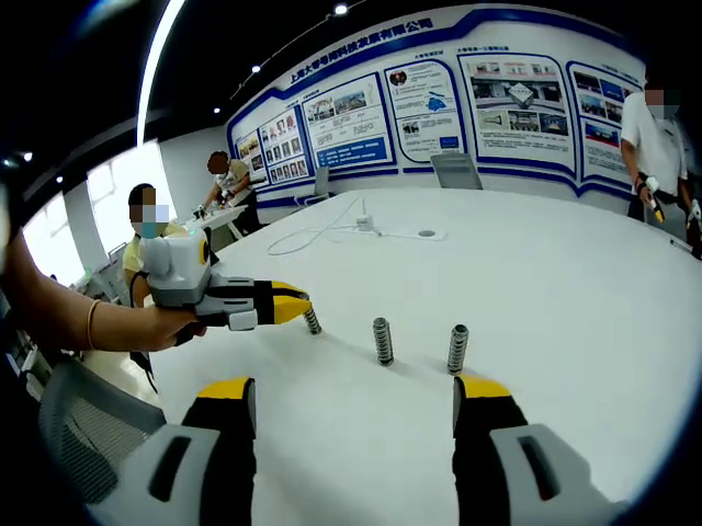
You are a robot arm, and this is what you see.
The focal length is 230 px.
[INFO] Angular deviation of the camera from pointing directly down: 64°
